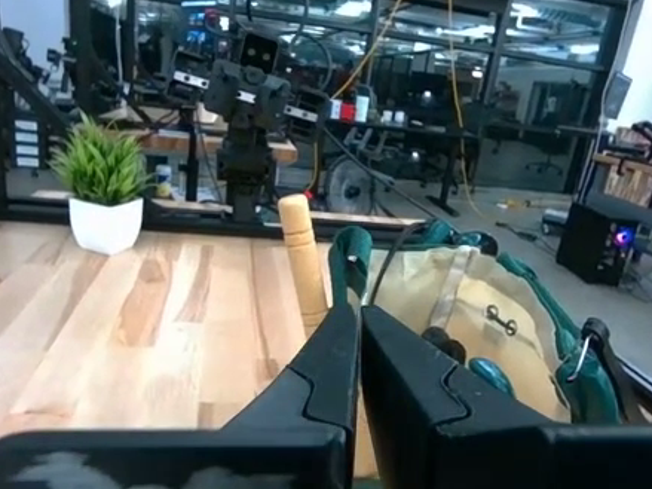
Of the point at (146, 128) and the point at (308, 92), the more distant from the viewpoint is the point at (146, 128).
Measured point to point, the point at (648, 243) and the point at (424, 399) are 398 centimetres apart.
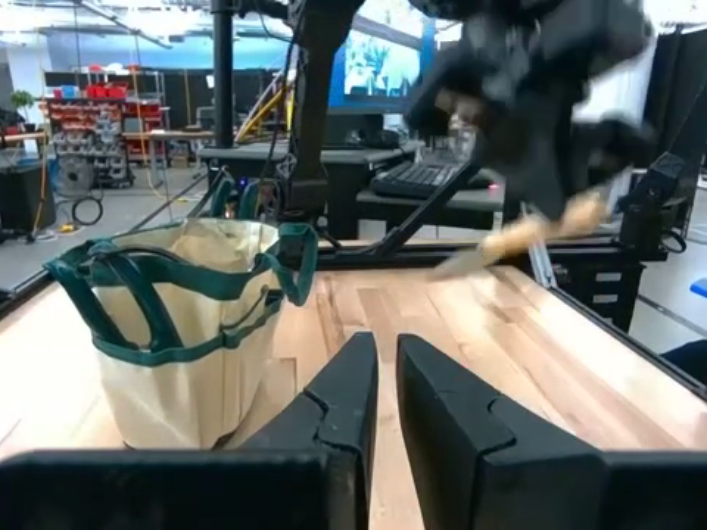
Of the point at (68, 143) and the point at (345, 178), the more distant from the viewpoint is the point at (68, 143).
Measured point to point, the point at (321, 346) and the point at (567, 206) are 28 centimetres apart.
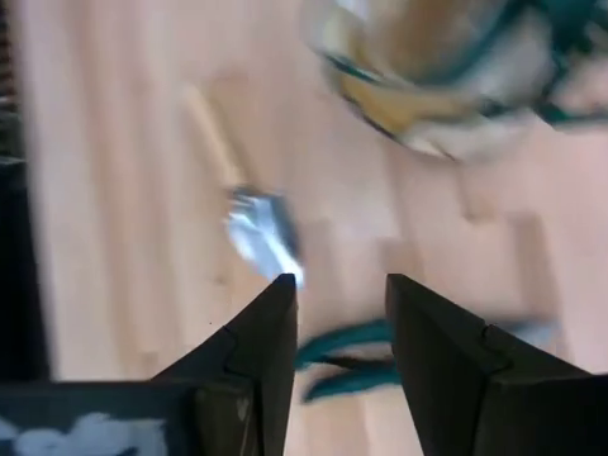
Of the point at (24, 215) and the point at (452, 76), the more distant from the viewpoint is the point at (24, 215).
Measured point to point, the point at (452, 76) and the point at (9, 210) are 41 centimetres apart.
